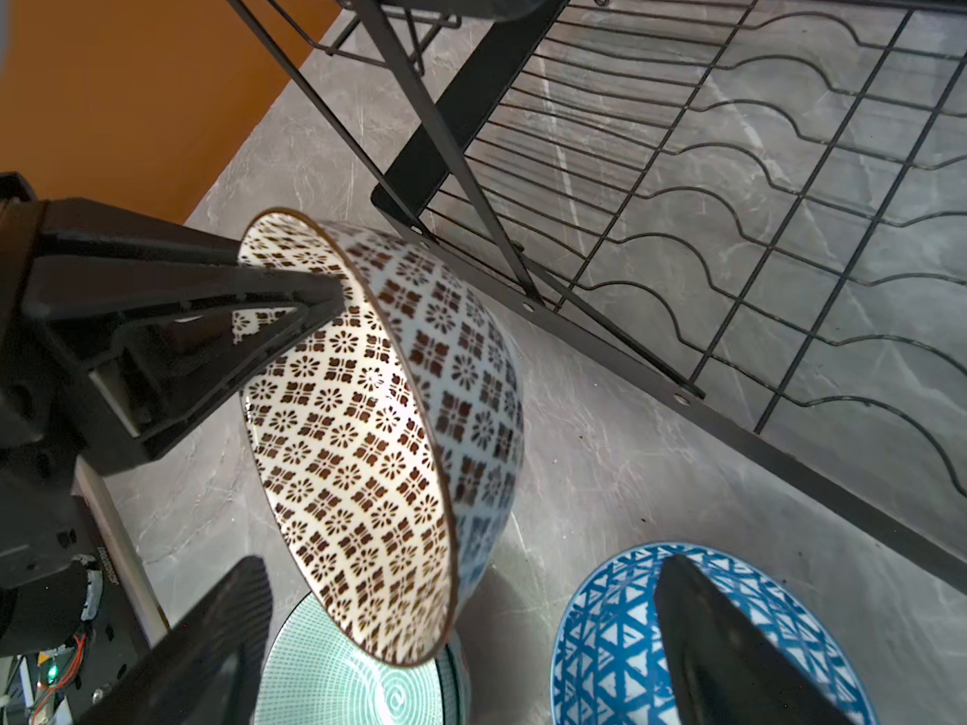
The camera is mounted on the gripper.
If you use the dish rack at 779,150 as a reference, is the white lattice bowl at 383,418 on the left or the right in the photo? left
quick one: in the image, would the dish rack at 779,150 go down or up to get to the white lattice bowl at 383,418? down
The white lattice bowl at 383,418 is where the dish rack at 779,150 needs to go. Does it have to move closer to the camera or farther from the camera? closer
